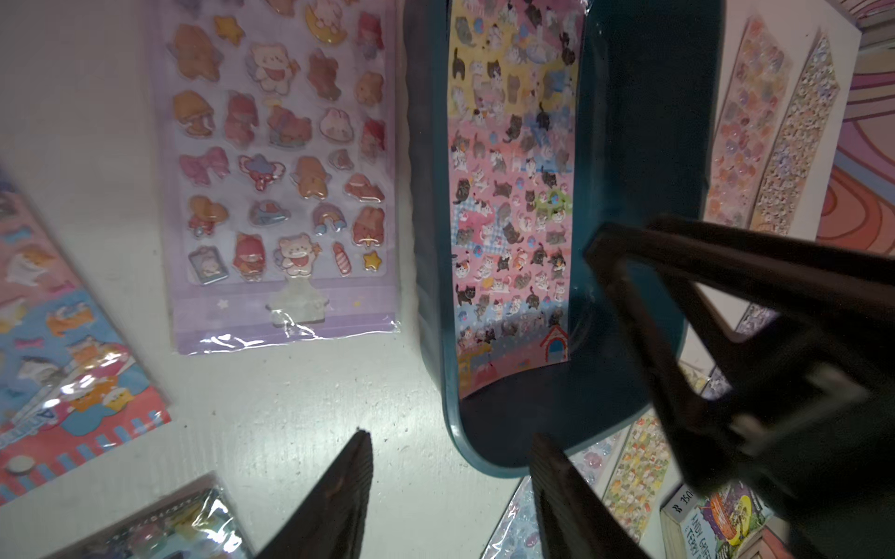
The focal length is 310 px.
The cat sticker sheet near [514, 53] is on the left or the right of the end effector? For the cat sticker sheet near [514, 53], it's right.
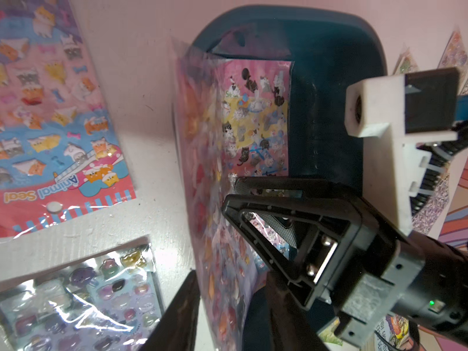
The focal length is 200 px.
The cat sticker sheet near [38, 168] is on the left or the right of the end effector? For the cat sticker sheet near [38, 168], it's left.
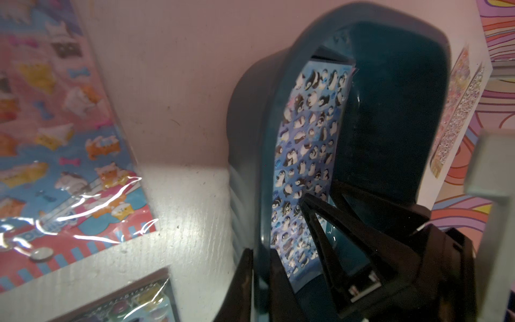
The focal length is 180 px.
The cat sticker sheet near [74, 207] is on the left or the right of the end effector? For the cat sticker sheet near [74, 207], it's left.
